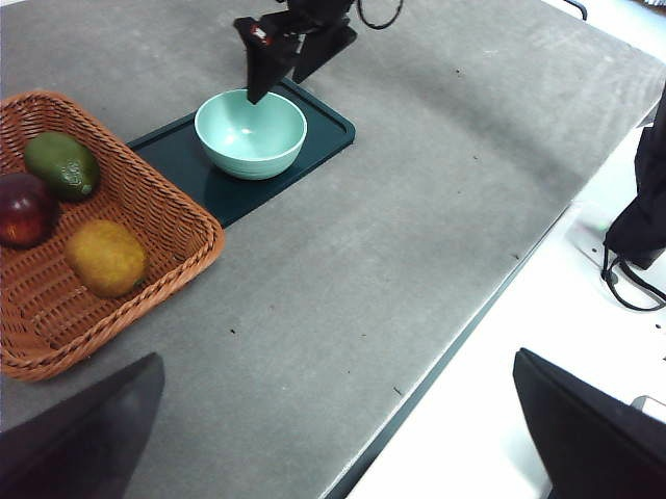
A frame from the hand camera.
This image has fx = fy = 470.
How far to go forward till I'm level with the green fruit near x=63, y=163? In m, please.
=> 0.341 m
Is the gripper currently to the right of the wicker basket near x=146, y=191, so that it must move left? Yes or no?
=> yes
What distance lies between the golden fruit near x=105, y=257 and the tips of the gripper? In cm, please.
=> 34.0 cm
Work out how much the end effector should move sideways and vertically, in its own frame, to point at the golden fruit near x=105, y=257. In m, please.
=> left: 0.198 m and down: 0.074 m
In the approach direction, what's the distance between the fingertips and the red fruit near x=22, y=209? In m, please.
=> 0.291 m
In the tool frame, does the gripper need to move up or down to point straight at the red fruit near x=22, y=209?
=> down
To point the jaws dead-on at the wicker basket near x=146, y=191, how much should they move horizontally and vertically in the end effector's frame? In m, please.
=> left: 0.187 m and down: 0.036 m
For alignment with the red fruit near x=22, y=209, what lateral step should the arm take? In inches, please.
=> left: 10.9 in
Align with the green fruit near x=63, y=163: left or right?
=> left
